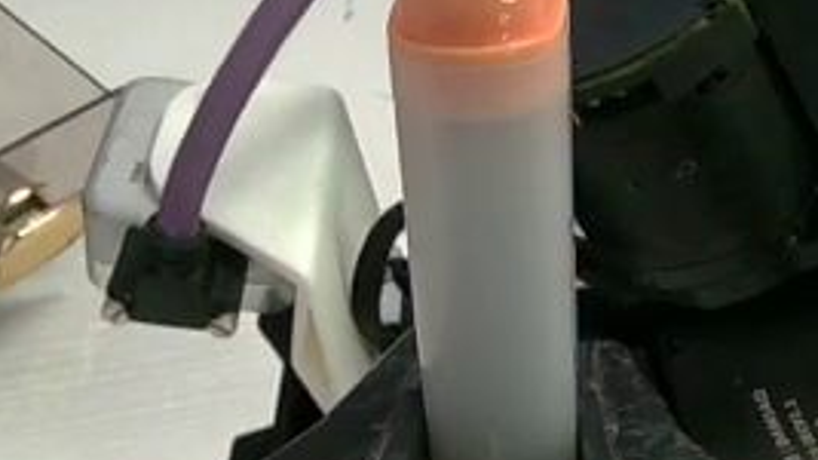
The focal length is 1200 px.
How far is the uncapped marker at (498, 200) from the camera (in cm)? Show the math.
Physical size: about 1.3 cm
Edge pixels: (406, 203), (572, 198)
Apparent size = sqrt((572 - 406)^2 + (203 - 198)^2) = 166 px
Depth = focal length * physical size / apparent size = 1200 * 1.3 / 166 = 9.4 cm
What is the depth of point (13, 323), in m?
0.369
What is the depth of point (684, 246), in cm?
20.3
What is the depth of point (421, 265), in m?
0.098
